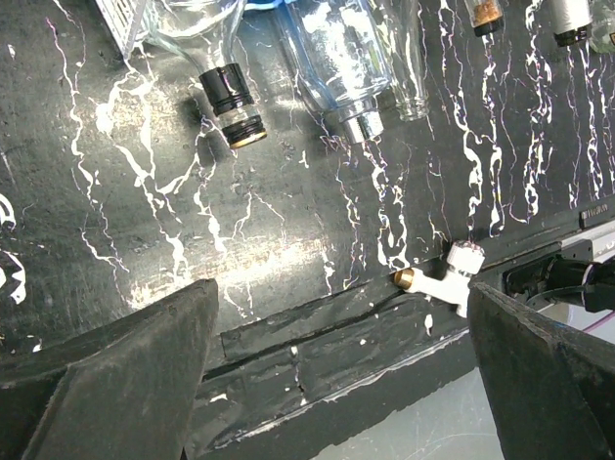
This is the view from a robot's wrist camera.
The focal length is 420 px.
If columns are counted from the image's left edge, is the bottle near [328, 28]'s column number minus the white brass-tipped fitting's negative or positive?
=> Negative
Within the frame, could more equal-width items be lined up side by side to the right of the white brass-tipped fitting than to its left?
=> No
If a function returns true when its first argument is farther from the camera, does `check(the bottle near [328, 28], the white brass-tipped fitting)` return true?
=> No
